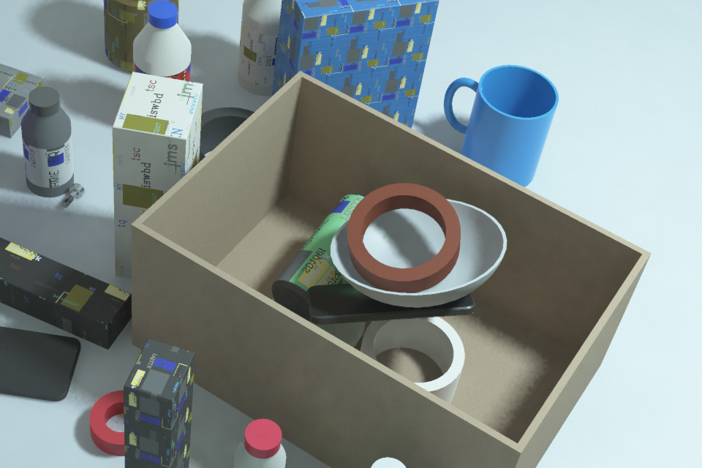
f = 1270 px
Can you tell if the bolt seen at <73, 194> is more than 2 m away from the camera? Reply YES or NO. NO
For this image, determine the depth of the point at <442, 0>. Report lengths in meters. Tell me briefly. Approximately 1.63 m.
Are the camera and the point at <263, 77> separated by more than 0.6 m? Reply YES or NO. YES
